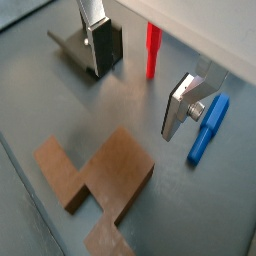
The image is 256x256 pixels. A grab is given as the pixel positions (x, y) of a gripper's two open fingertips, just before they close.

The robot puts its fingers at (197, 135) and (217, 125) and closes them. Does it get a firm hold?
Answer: No

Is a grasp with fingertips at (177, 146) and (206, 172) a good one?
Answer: No

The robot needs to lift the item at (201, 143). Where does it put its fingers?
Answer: [[192, 120], [221, 142]]

